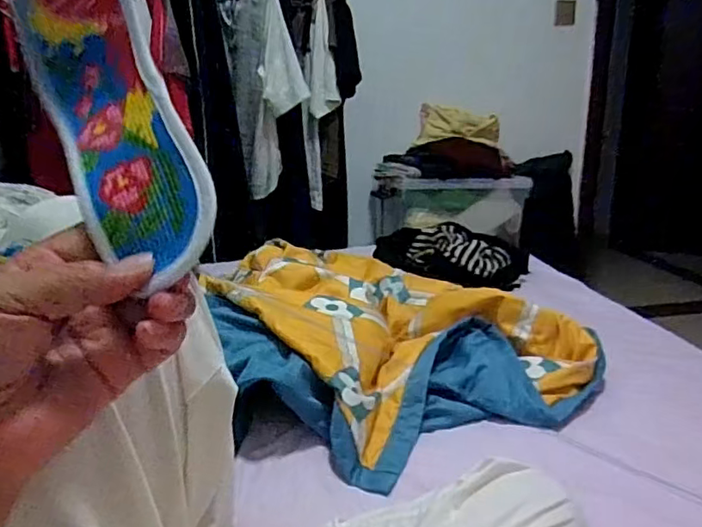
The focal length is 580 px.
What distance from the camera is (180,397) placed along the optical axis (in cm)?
34.1

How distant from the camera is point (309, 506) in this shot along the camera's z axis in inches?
28.79

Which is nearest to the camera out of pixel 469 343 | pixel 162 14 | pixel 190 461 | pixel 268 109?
pixel 190 461

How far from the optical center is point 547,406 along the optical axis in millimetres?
835

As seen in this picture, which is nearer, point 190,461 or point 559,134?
point 190,461

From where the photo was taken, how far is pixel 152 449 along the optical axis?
327 mm

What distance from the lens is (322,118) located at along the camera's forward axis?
1846 mm

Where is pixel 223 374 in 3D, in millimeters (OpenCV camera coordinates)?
(-78, 68, 352)

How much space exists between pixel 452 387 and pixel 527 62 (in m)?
1.868

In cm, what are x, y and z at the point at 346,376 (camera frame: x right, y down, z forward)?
(-0.7, 16.0, 81.3)

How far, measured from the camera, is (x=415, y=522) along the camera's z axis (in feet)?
1.848

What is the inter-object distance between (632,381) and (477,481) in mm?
582

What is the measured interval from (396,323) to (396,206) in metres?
0.983

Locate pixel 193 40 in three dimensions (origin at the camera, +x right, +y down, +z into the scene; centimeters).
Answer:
(-46.3, -65.5, 169.7)

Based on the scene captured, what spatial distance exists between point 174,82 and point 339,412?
1.210m

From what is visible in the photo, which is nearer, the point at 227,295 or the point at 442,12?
the point at 227,295

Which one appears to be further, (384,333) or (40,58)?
(384,333)

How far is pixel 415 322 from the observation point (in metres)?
1.045

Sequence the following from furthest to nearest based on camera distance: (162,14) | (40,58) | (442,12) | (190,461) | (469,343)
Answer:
(442,12), (162,14), (469,343), (190,461), (40,58)

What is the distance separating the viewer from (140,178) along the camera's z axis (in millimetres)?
254

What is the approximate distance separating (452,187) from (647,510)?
1336 millimetres

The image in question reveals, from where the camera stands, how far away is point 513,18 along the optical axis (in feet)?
7.453

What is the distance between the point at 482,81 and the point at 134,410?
2.313 m
